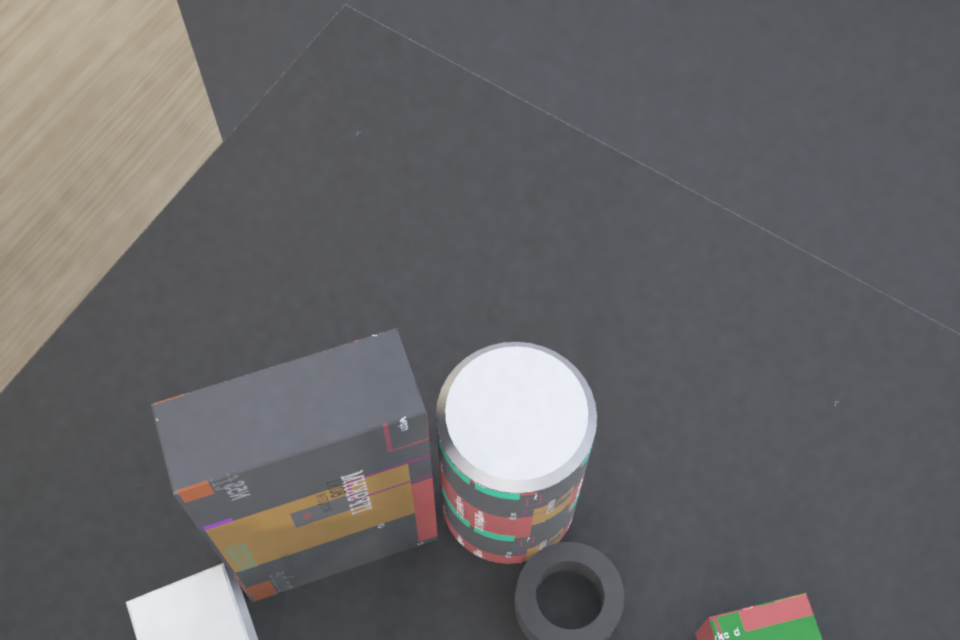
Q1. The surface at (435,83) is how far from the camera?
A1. Roughly 71.5 cm

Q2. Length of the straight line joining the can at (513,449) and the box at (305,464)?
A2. Roughly 8.9 cm

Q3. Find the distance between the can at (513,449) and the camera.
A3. Roughly 49.0 cm

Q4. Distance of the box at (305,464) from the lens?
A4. Roughly 44.6 cm

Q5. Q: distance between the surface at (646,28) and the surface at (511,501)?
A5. Roughly 133.1 cm

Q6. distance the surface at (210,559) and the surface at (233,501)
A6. Roughly 15.2 cm

